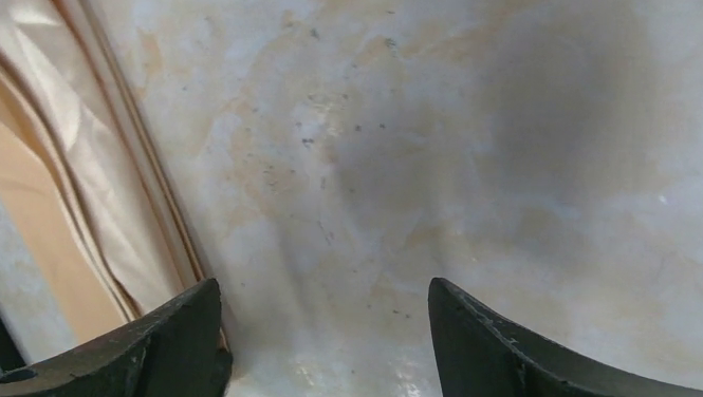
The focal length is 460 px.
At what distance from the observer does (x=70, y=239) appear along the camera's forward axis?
29.6 centimetres

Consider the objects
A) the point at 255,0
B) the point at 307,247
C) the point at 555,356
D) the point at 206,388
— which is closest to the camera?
the point at 555,356

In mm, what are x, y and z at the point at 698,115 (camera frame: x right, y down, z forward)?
(93, -22, 126)

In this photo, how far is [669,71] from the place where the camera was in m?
0.125

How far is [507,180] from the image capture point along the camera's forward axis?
15.5 cm

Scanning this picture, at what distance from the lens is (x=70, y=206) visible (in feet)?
0.911

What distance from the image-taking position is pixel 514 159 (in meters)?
0.152

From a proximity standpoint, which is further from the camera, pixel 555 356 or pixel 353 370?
pixel 353 370

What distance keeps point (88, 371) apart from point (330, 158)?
4.96 inches

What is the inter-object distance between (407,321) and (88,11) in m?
0.208

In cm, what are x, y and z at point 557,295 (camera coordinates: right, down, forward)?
(7.2, 3.4, 16.1)

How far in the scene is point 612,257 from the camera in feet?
0.487

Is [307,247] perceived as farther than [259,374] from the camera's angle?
No

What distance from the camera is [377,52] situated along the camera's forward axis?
0.525 ft

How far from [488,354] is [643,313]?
0.293 ft

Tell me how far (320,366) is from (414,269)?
8.7 centimetres

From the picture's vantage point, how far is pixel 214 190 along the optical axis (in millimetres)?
222
